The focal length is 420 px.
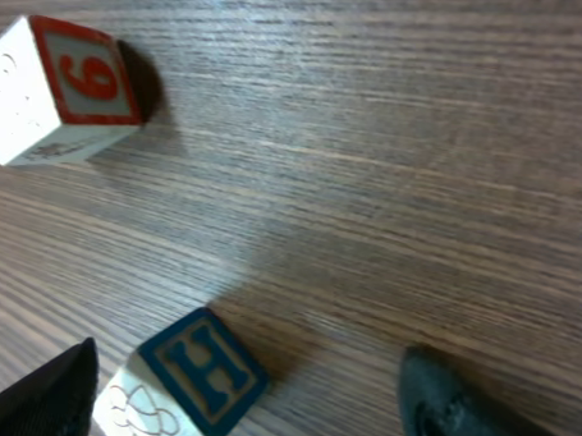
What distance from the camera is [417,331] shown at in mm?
98

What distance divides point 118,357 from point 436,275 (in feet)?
0.365

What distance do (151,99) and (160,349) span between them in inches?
2.78

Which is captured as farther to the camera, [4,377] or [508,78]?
[4,377]

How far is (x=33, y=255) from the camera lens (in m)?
0.154

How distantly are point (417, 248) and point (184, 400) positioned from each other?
0.063 metres

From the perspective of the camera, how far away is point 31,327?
0.532ft

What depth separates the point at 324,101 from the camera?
0.321 ft

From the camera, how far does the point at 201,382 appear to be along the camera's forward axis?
10.0 cm

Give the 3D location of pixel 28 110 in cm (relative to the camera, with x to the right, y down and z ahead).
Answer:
(-6.6, -2.7, 9.8)

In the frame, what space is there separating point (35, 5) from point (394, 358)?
0.157m

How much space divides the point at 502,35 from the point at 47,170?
5.62 inches

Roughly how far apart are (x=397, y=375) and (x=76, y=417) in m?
0.072

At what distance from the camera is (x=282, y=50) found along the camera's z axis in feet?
0.328

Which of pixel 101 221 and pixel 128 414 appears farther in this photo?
pixel 101 221

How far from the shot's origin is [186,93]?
113mm

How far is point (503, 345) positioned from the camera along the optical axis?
91 mm

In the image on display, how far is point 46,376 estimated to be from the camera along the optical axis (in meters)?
0.071

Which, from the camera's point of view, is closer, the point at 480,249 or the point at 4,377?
the point at 480,249

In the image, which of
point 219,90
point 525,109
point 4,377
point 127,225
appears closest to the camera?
point 525,109

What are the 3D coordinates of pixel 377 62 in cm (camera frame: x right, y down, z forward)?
(1.9, -3.4, 9.2)

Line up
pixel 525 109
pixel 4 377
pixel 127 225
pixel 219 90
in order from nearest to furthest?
pixel 525 109
pixel 219 90
pixel 127 225
pixel 4 377

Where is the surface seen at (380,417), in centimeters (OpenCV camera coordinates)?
(2.2, 4.9, 10.5)
